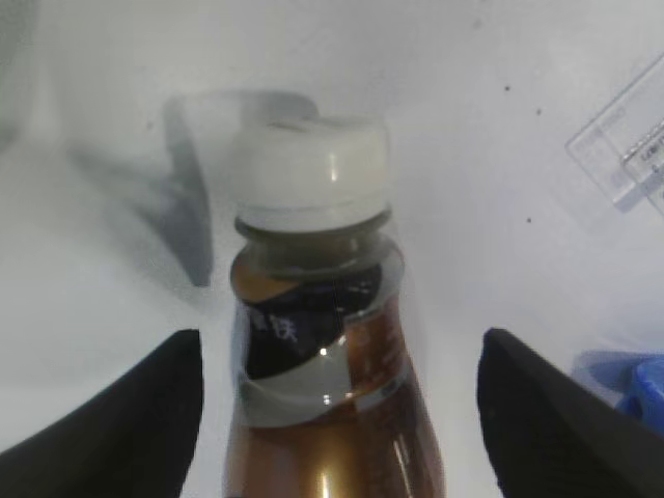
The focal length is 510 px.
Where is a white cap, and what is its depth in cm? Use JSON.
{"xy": [303, 175], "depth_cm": 9.2}
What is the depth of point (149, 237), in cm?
13.4
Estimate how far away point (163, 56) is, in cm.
11.8
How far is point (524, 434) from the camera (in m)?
0.10
